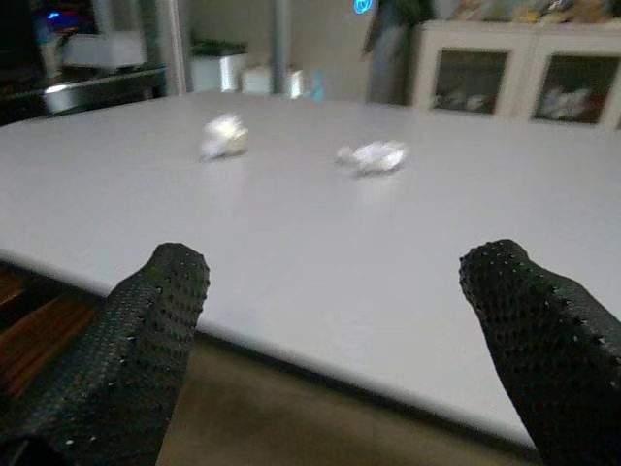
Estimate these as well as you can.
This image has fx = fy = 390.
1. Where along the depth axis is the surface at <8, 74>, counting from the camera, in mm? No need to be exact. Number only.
914
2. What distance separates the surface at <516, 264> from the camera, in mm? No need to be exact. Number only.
84
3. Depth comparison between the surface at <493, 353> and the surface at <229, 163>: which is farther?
surface at <229, 163>
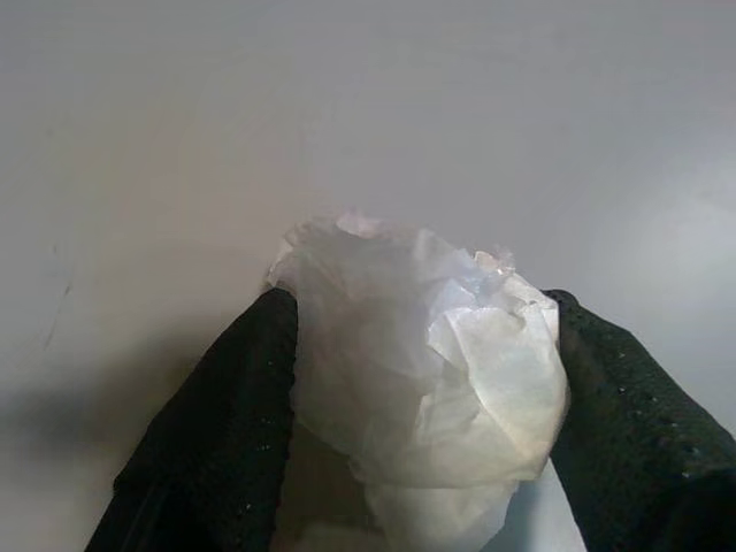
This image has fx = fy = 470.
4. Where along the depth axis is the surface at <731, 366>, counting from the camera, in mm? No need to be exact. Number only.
113
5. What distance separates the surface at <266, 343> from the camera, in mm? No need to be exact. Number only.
77
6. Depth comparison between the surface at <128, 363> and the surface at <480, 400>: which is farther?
surface at <128, 363>
